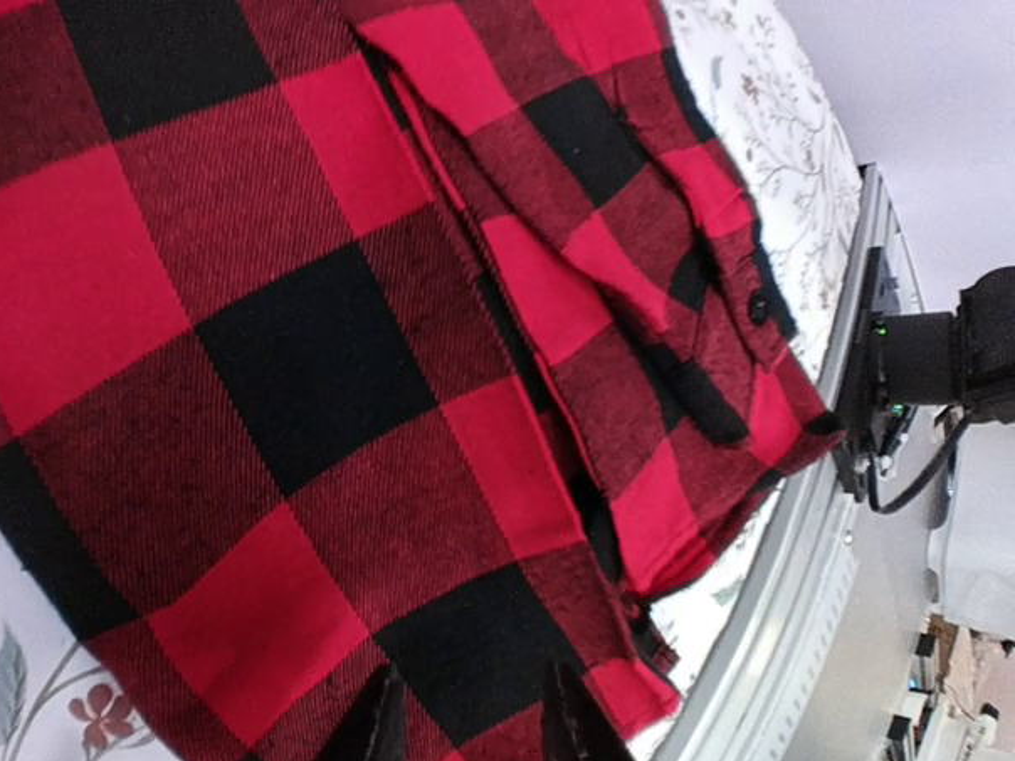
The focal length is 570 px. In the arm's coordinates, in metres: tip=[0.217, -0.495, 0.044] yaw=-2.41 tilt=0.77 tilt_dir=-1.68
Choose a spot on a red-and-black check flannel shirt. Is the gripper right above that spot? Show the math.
Red-and-black check flannel shirt: pixel (315, 284)
Spot straight below the gripper: (385, 628)
Offset right in the image ≈ -0.018 m
Offset up in the image ≈ 0.074 m
Image right, in the arm's axes = (cos(yaw), sin(yaw)) = (cos(-2.41), sin(-2.41)) = (-0.744, -0.668)
Image up, in the arm's axes = (-sin(yaw), cos(yaw)) = (0.668, -0.744)
Move = offset right · image right + offset up · image up = -0.018 · (-0.744, -0.668) + 0.074 · (0.668, -0.744) = (0.063, -0.043) m
New position = tip + move = (0.217, -0.495) + (0.063, -0.043) = (0.280, -0.538) m
Length of the move = √(0.063² + (-0.043)²) = 0.076 m
Lined up (within 0.02 m)? 0.076 ≥ 0.02, so no
